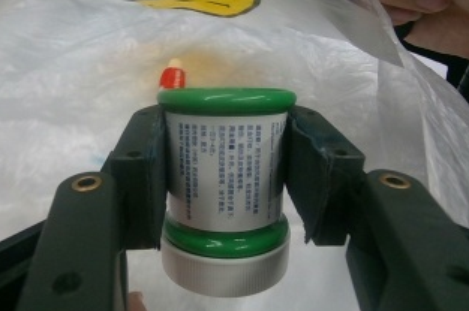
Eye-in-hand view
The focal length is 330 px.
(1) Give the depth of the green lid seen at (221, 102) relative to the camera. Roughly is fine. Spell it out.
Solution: seventy-three millimetres
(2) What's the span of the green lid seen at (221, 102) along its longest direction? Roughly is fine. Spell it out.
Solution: thirty-four millimetres
